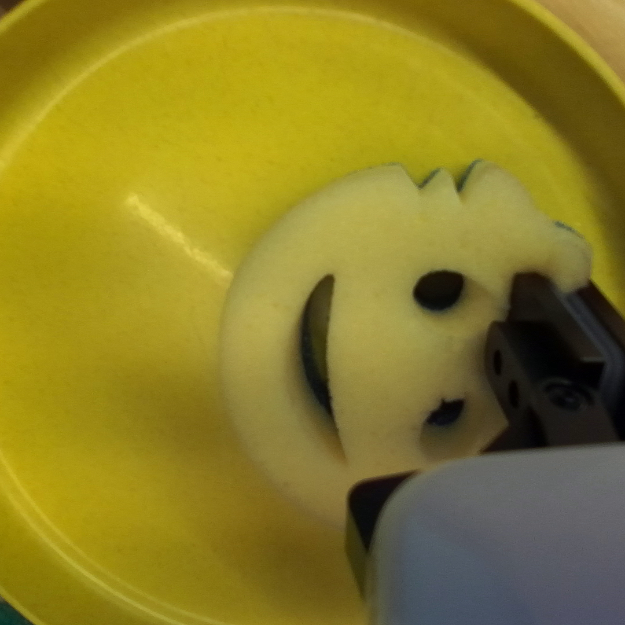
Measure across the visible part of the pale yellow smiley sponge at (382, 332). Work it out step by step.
Physical size ~ 10.7 cm
Endpoints: (261, 471), (516, 180)
Apparent size = sqrt((516 - 261)**2 + (471 - 180)**2) = 387 px
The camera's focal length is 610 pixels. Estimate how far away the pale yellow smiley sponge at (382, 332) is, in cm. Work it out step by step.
Distance from the camera = focal length * physical size / apparent size = 610 * 10.7 / 387 = 16.9 cm
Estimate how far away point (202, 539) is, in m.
0.227
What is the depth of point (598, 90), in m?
0.153
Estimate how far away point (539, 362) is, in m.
0.129
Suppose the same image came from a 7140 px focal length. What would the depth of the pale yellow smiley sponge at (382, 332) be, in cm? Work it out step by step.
Distance from the camera = focal length * physical size / apparent size = 7140 * 10.7 / 387 = 197.4 cm
